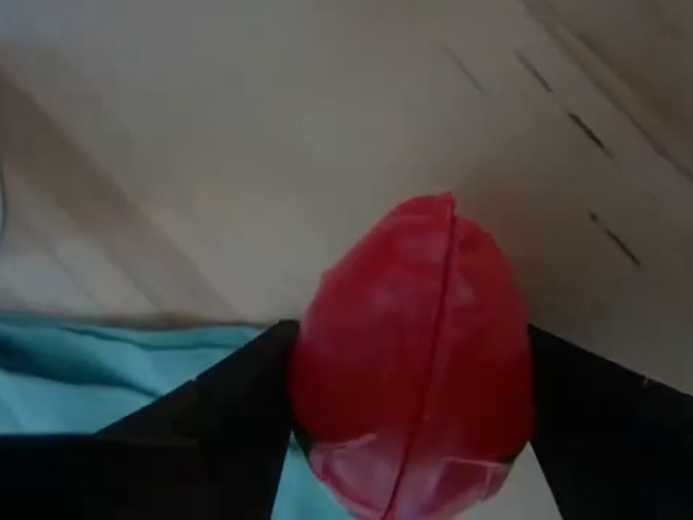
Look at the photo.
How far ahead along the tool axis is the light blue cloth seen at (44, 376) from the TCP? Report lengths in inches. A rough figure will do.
The light blue cloth seen at (44, 376) is 2 inches ahead.

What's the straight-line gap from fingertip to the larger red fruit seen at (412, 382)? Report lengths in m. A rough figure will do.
approx 0.04 metres

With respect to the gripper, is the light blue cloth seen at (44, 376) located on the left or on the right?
Pretty sure it's left.

